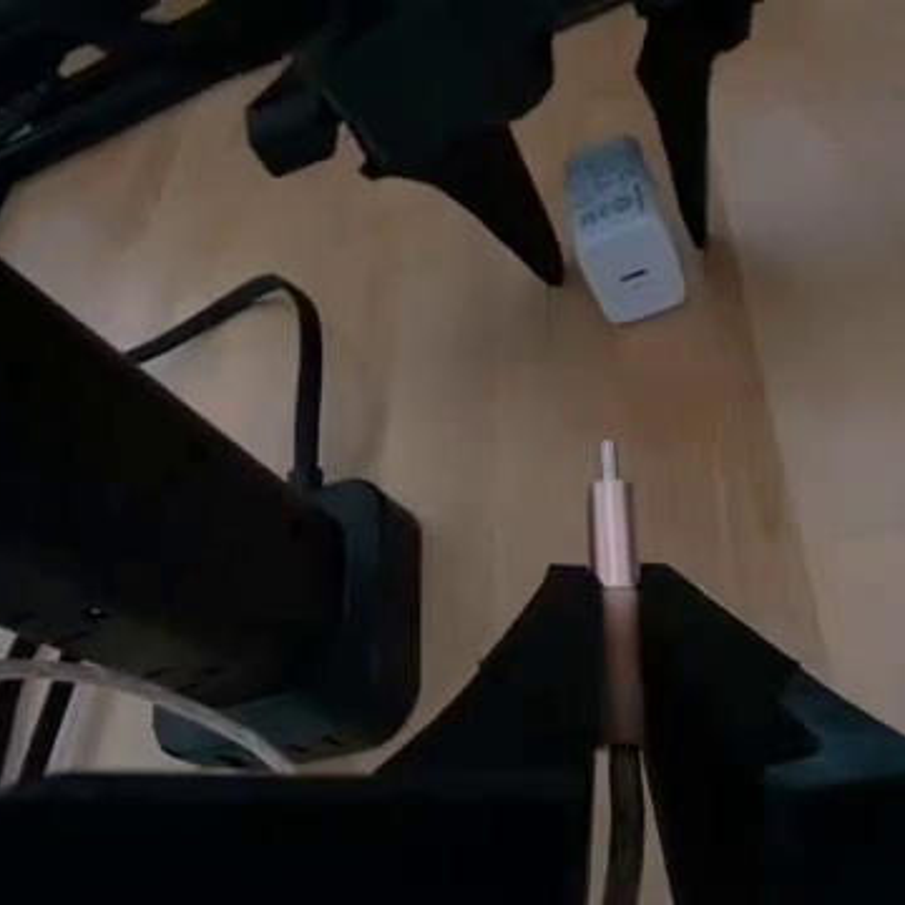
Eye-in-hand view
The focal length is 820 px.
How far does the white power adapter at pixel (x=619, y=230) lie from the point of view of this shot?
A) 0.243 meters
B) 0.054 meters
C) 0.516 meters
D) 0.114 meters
A
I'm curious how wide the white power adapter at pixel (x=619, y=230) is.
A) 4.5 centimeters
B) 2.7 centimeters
B
